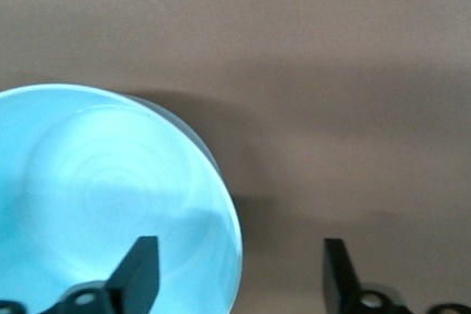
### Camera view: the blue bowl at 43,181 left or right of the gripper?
left

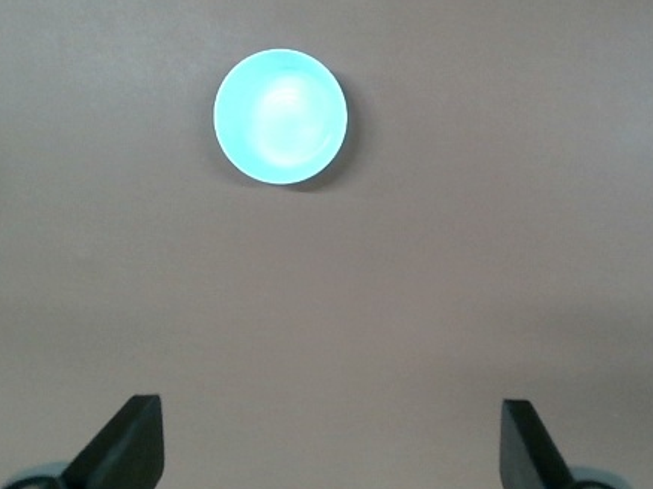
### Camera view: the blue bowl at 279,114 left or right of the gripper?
left

